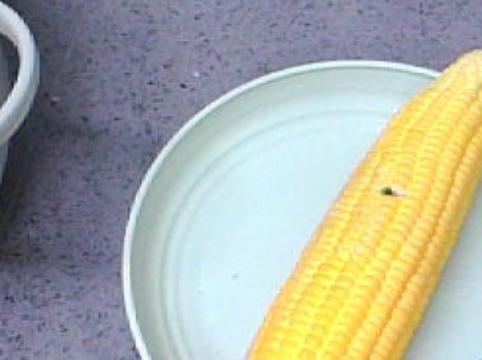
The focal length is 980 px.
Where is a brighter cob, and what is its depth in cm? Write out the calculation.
Pixel: (333, 337)
Opposite edges: (327, 215), (442, 272)
Apparent size = sqrt((442 - 327)**2 + (272 - 215)**2) = 128 px
Real size ~ 4.6 cm
Depth = focal length * real size / apparent size = 980 * 4.6 / 128 = 35.2 cm
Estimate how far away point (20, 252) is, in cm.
41.4
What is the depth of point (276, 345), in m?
0.34
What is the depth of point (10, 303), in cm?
40.2
